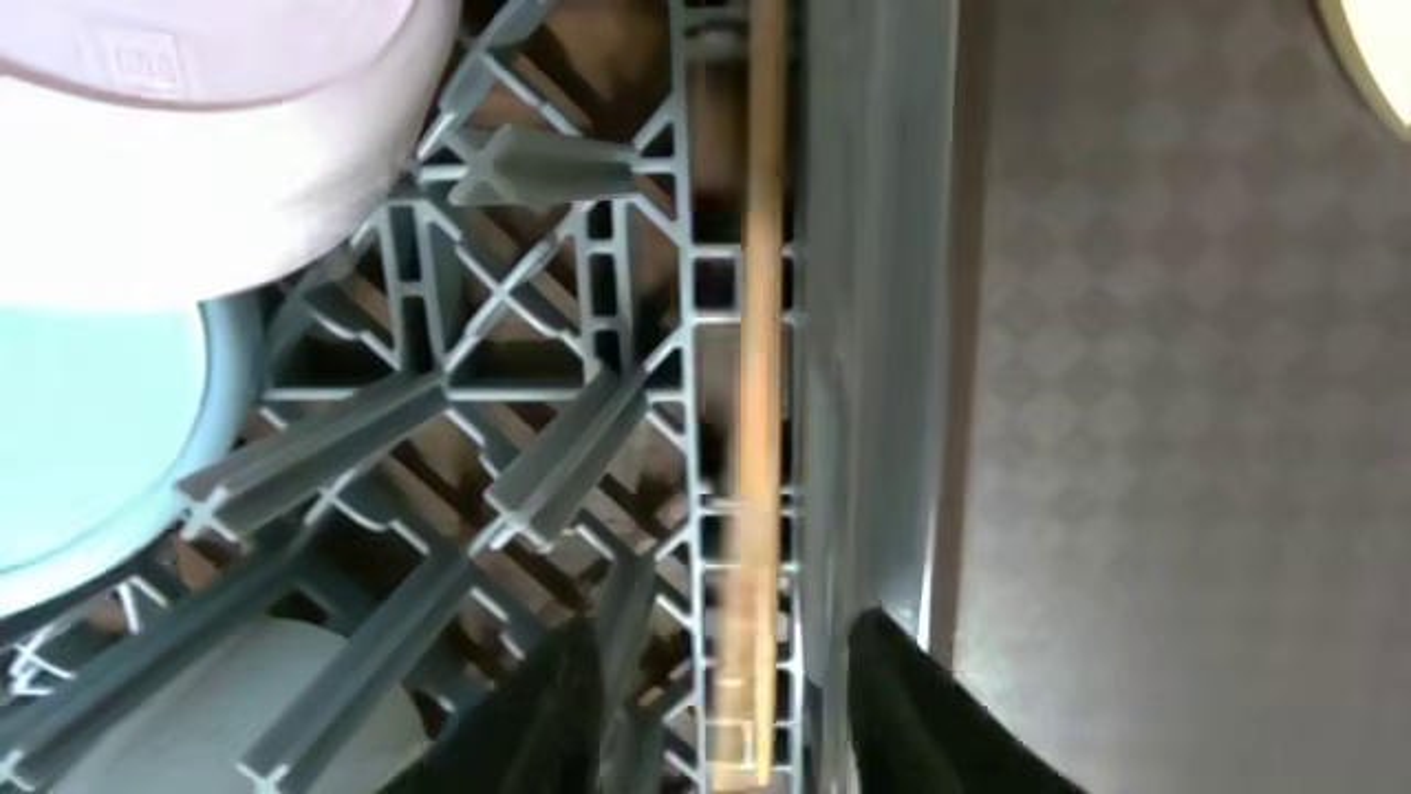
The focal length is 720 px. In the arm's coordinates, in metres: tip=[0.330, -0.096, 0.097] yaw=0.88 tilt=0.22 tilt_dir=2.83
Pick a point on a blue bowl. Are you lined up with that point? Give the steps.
Blue bowl: at (89, 444)
Going straight down, the gripper lands at: (736, 441)
Error right in the picture ≈ -0.112 m
Error up in the picture ≈ 0.015 m
Picture right, in the arm's axes = (cos(yaw), sin(yaw)) = (cos(0.88), sin(0.88)) = (0.637, 0.771)
Picture up, in the arm's axes = (-sin(yaw), cos(yaw)) = (-0.771, 0.637)
Move = error right × picture right + error up × picture up = -0.112 × (0.637, 0.771) + 0.015 × (-0.771, 0.637) = (-0.083, -0.077) m
Target = tip + move = (0.330, -0.096) + (-0.083, -0.077) = (0.247, -0.173) m
Length of the move = √((-0.083)² + (-0.077)²) = 0.113 m
Lined up (within 0.02 m)? 0.113 ≥ 0.02, so no
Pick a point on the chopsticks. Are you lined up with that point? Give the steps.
Chopsticks: at (761, 398)
Going straight down, the gripper lands at: (736, 441)
Error right in the picture ≈ 0.007 m
Error up in the picture ≈ 0.012 m
Picture right, in the arm's axes = (cos(yaw), sin(yaw)) = (cos(0.88), sin(0.88)) = (0.637, 0.771)
Picture up, in the arm's axes = (-sin(yaw), cos(yaw)) = (-0.771, 0.637)
Move = error right × picture right + error up × picture up = 0.007 × (0.637, 0.771) + 0.012 × (-0.771, 0.637) = (-0.005, 0.013) m
Target = tip + move = (0.330, -0.096) + (-0.005, 0.013) = (0.325, -0.083) m
Length of the move = √((-0.005)² + 0.013²) = 0.014 m
Lined up (within 0.02 m)? 0.014 < 0.02, so yes
